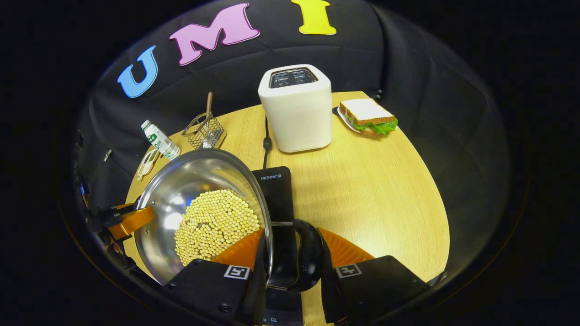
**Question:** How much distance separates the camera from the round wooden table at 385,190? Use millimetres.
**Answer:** 231

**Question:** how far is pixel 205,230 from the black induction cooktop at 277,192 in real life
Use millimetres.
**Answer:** 134

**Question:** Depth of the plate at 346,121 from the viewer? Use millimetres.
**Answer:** 349

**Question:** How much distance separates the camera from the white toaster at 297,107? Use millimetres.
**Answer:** 226

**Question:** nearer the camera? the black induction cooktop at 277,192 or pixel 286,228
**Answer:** pixel 286,228

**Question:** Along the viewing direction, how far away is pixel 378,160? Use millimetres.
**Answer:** 276

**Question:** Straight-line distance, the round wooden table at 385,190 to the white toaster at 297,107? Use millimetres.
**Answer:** 233

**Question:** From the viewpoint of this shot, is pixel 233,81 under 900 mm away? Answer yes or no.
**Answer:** Yes

